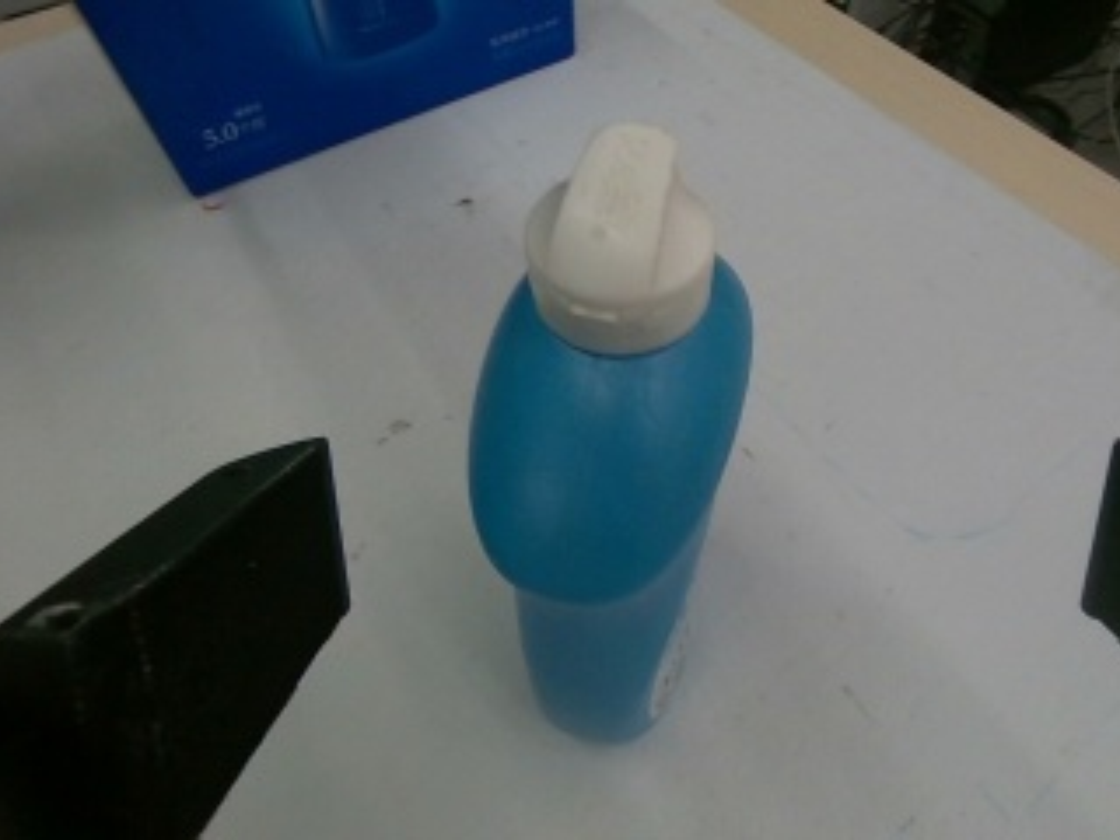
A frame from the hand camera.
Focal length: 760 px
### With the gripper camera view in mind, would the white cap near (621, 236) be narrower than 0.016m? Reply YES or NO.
NO

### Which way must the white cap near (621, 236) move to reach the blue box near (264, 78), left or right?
left

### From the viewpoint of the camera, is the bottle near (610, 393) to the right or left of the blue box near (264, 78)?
right

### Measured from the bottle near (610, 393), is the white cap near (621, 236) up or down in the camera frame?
up

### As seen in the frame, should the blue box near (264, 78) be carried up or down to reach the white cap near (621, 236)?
down

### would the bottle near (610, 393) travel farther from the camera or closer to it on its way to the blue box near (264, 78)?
farther

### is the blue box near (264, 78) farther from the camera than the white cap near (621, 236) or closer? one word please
farther

